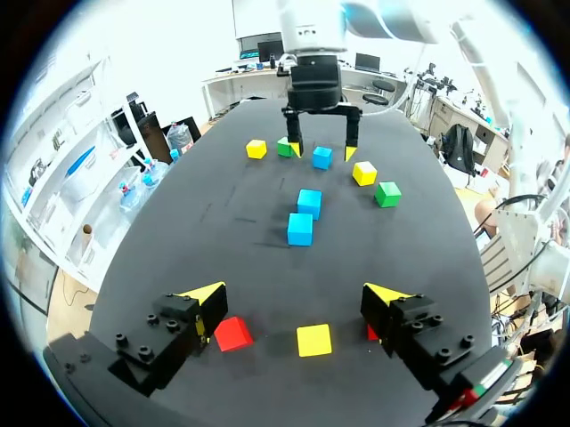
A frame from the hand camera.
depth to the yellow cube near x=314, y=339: 5.8 inches
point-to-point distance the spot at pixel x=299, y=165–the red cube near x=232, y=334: 12.2 inches
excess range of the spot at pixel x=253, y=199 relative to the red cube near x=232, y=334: 6.0 inches
